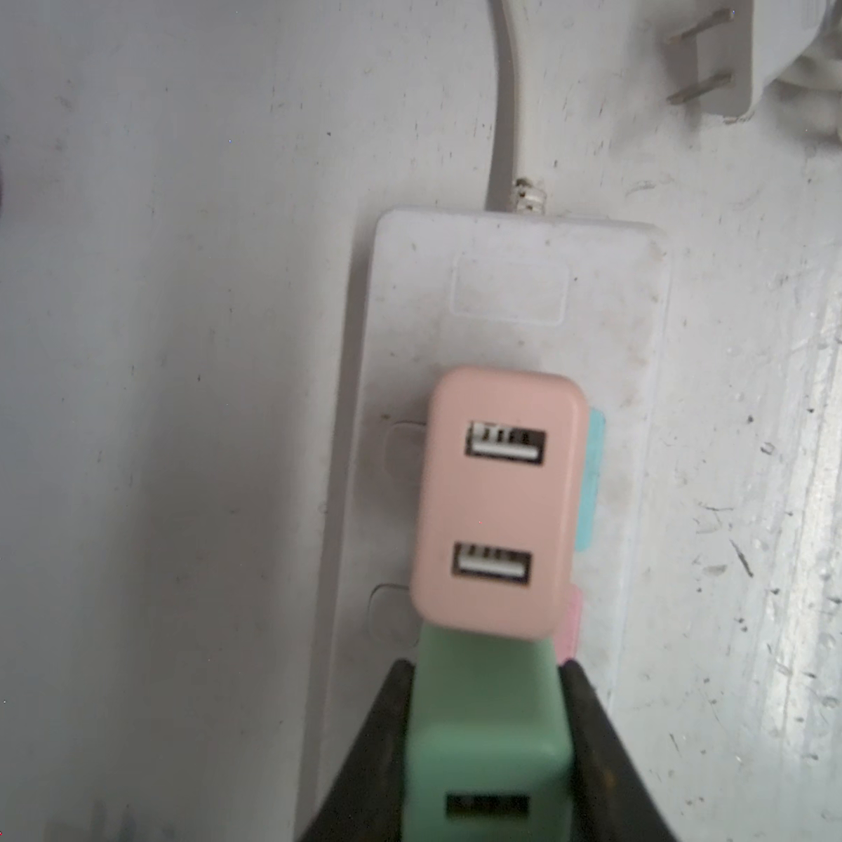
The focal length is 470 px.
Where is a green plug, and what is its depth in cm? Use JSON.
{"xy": [490, 738], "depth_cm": 6.7}
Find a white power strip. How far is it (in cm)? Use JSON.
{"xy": [513, 290], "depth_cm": 11.7}
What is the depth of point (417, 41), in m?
0.152
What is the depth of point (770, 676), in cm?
14.1
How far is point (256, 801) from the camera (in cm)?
17.1
